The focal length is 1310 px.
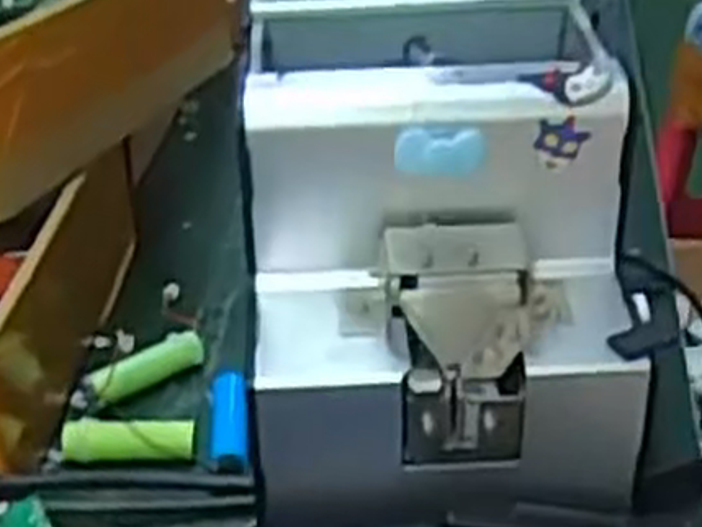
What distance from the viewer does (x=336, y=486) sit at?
418 millimetres

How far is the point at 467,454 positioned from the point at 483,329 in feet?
0.136

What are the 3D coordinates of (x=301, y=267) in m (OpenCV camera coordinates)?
(-0.016, 0.001, 0.432)

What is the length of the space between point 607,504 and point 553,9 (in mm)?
181

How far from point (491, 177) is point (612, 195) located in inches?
1.65

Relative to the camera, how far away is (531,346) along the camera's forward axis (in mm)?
404

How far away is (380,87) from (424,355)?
0.086 metres

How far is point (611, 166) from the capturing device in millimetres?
423

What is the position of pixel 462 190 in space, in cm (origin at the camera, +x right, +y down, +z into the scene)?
(3.6, -2.3, 42.2)

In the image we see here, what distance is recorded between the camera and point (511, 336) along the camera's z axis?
401 mm

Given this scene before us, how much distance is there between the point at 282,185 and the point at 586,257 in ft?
0.342

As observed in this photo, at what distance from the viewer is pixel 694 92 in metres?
1.430

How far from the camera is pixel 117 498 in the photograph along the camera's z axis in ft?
1.513

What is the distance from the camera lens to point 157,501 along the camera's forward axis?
1.519 ft

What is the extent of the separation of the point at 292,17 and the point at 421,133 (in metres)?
0.095

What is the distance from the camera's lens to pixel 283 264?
1.416ft

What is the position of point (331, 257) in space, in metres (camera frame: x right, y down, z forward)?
(-0.007, -0.002, 0.431)

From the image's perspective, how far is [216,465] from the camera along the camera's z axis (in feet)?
1.538
